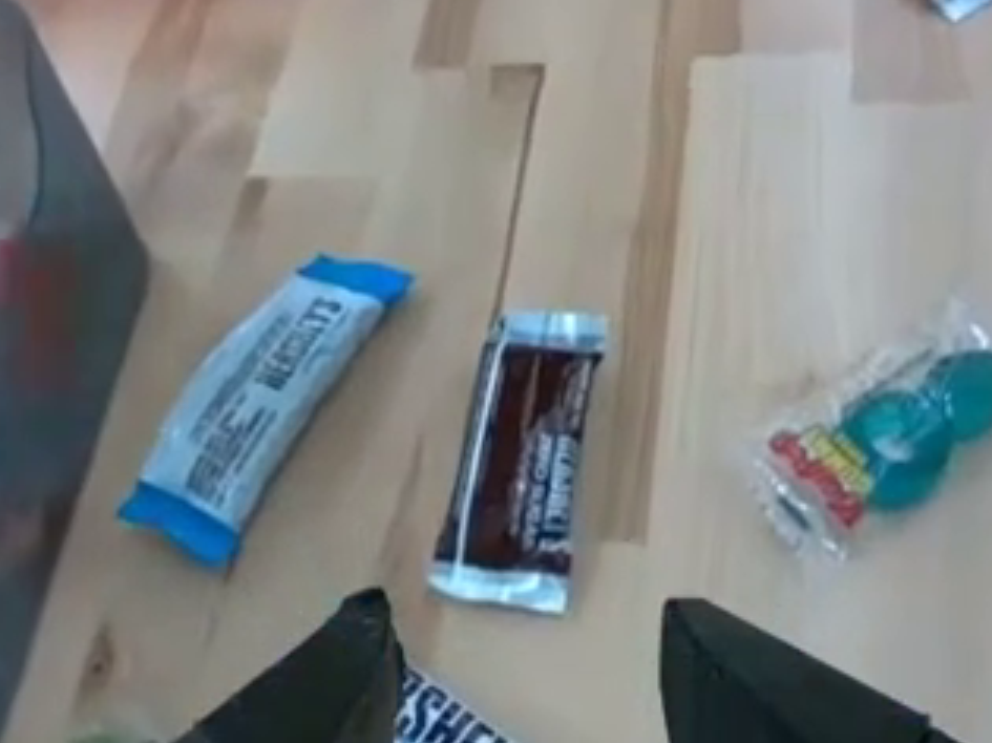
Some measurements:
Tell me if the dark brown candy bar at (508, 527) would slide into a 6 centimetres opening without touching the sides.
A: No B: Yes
B
